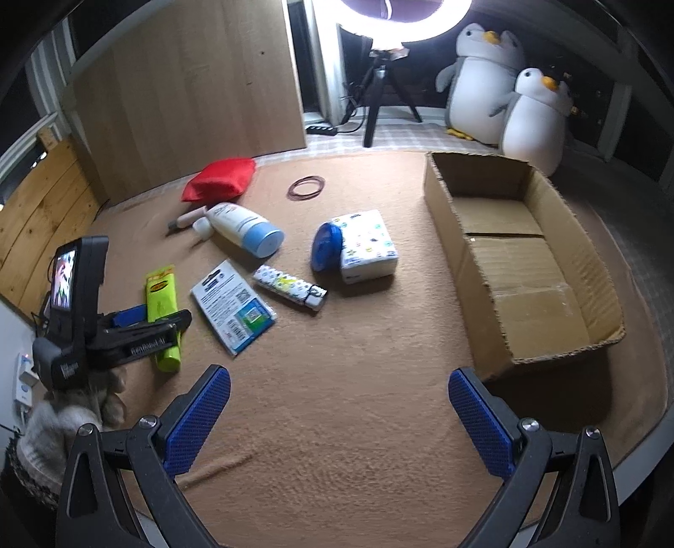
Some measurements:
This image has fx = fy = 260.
| the open cardboard box located at (527, 261) camera range | 0.24 m |
| the tissue pack located at (369, 245) z distance from camera | 0.24 m |
| viewer distance to the spot at (263, 408) | 0.20 m |
| Euclidean the tissue pack located at (369, 245)–the open cardboard box located at (527, 261) | 0.19 m |
| 3D dist the spot at (461, 497) to the spot at (259, 221) | 0.34 m |
| the spot at (294, 240) observed depth | 0.30 m |
| depth reading for the spot at (461, 497) | 0.14 m |
| the spot at (309, 106) minus the spot at (259, 221) depth | 0.20 m |
